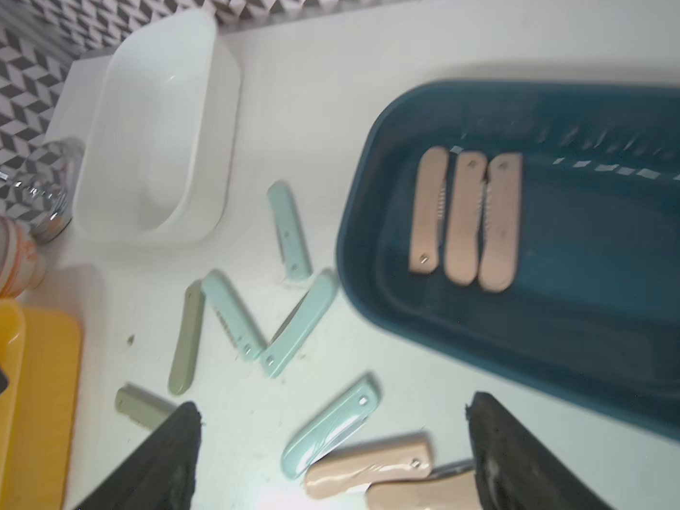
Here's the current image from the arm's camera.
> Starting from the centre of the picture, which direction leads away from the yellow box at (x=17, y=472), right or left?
right
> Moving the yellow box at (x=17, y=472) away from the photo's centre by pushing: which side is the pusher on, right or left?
right
